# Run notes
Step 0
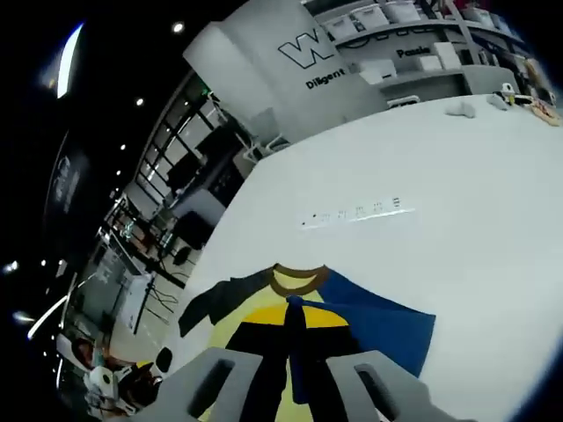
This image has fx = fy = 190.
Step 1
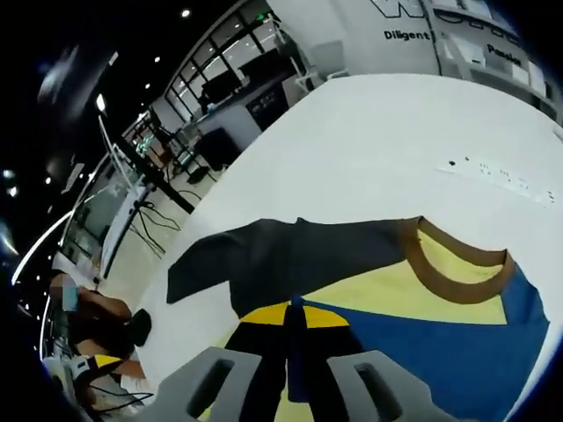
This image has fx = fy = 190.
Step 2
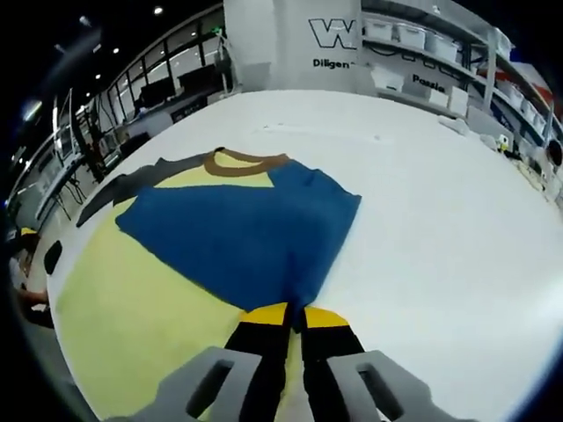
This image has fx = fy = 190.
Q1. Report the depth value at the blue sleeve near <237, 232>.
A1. The blue sleeve near <237, 232> appears at a camera distance of 0.17 m.

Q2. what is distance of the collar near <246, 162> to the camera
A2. The distance from the camera to the collar near <246, 162> comes out to 0.25 m.

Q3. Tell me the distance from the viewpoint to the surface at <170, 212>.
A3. The camera is separated from the surface at <170, 212> by 0.19 m.

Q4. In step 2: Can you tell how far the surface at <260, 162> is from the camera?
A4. The surface at <260, 162> has a depth from the camera of 0.25 m.

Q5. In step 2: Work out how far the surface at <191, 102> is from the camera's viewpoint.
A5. The camera sees the surface at <191, 102> at a depth of 1.60 m.

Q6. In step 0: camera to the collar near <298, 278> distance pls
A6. The collar near <298, 278> appears at a camera distance of 0.36 m.

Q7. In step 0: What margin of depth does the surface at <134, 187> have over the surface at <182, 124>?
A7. With the surface at <182, 124> set to zero depth, the surface at <134, 187> sits at 1.39 m.

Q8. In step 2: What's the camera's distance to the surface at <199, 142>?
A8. The surface at <199, 142> has a depth from the camera of 0.36 m.

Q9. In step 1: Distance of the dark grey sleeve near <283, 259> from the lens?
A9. The depth of the dark grey sleeve near <283, 259> is 0.21 m.

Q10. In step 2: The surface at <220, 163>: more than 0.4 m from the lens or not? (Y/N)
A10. N

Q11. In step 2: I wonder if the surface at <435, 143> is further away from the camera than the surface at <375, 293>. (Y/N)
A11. Y

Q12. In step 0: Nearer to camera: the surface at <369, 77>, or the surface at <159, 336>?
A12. Of the two, the surface at <369, 77> and the surface at <159, 336>, the one nearest the camera is the surface at <369, 77>.

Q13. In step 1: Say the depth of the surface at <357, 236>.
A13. The distance from the camera to the surface at <357, 236> comes out to 0.19 m.

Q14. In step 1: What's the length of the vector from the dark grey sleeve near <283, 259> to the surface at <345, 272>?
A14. The surface at <345, 272> lies at a distance from the dark grey sleeve near <283, 259> of about 0.07 m.

